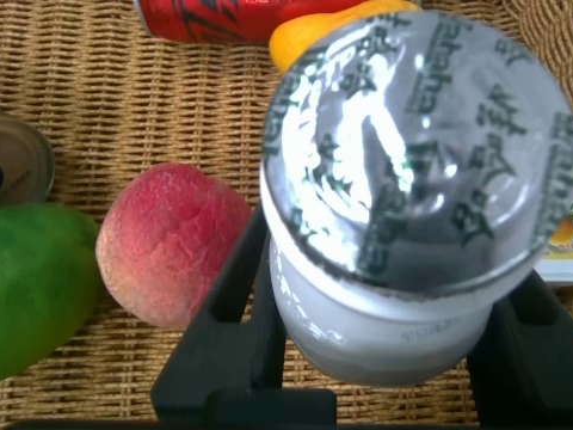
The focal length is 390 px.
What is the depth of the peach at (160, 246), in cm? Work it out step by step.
Physical size ≈ 6.0 cm
Edges: (125, 308), (204, 173)
Size in pixels = √((204 − 125)² + (308 − 173)²) = 156 px
Distance from the camera = focal length × physical size / size in pixels = 390 × 6.0 / 156 = 15.0 cm
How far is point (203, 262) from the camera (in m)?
0.14
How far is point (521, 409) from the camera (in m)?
0.08
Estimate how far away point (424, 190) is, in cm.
6.0
